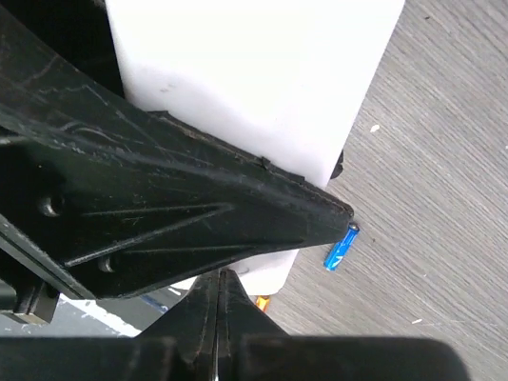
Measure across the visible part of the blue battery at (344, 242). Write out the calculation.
Real size ≈ 4.3 cm
Edges: (327, 269), (356, 224)
Size in the image = sqrt((356 - 327)^2 + (269 - 224)^2) = 54 px
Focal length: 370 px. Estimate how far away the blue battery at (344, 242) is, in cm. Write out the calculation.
Distance from the camera = focal length * real size / size in the image = 370 * 4.3 / 54 = 29.5 cm
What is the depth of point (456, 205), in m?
0.257
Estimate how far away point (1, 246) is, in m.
0.086
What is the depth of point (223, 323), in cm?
8.7
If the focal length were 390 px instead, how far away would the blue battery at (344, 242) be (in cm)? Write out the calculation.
Distance from the camera = focal length * real size / size in the image = 390 * 4.3 / 54 = 31.1 cm
